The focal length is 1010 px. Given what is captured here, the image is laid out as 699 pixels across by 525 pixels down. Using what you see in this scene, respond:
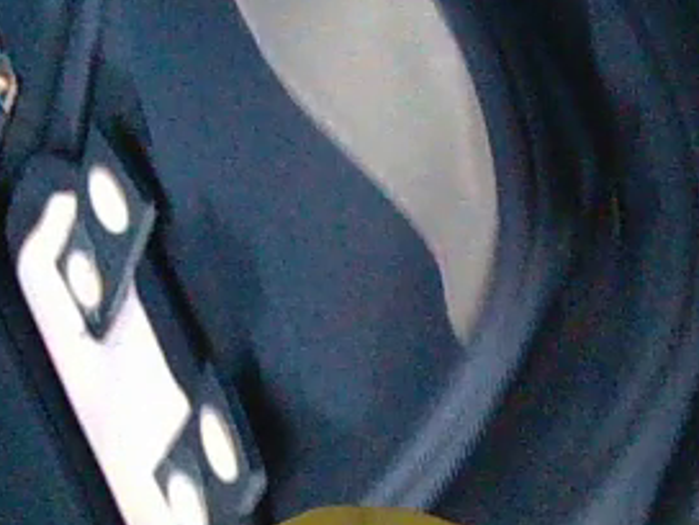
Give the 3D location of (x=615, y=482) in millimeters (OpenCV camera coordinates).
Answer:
(38, 31, 146)

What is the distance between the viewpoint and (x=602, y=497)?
14.8cm

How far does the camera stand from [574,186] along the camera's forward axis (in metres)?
0.140

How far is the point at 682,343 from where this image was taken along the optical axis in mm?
139

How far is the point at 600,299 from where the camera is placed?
0.471 feet

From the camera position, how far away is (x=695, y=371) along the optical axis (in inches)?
5.47

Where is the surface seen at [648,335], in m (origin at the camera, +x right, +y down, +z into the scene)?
(0.042, 0.010, 0.140)

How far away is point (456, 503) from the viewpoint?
0.521 ft

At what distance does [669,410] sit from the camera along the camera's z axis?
14.0 cm

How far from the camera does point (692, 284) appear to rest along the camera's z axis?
5.38 inches

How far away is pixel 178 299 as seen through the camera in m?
0.219
